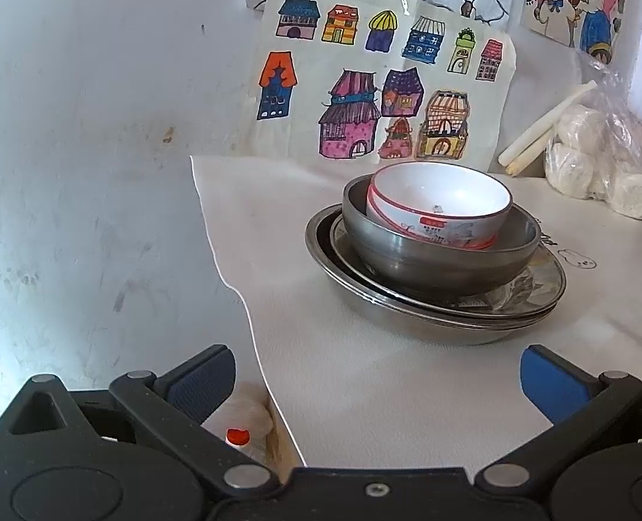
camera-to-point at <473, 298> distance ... 9 inches
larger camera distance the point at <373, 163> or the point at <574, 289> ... the point at <373, 163>
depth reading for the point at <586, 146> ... 22 inches
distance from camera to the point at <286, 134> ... 20 inches
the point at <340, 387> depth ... 8 inches
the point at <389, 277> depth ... 9 inches
